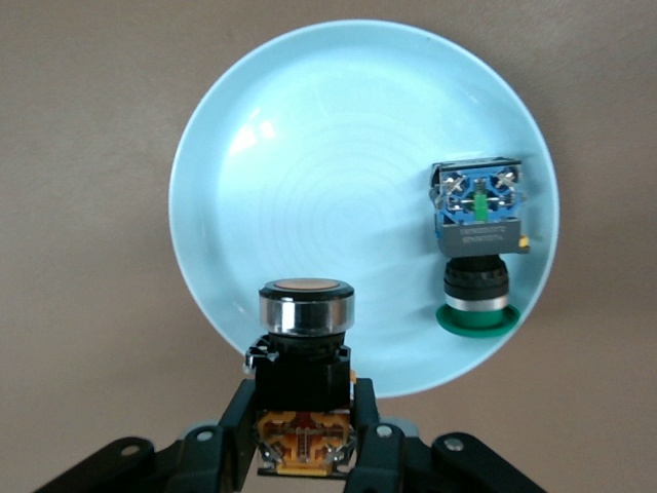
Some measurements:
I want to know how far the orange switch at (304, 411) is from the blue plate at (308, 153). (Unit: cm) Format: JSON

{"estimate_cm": 12.0}

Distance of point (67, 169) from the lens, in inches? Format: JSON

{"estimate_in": 8.9}

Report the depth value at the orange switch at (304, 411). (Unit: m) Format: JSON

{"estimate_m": 0.138}

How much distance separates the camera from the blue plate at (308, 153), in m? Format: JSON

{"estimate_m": 0.197}

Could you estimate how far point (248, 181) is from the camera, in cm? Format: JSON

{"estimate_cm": 20.6}

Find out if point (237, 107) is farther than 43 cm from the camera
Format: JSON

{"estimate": false}

